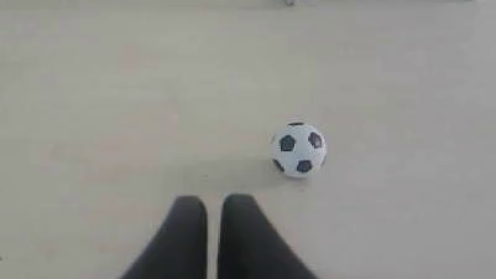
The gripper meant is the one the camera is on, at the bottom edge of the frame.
> Compute the depth of the soccer ball in camera coordinates.
About 14.7 in
> If you want to line up with the soccer ball, is it a left or a right move?
Right
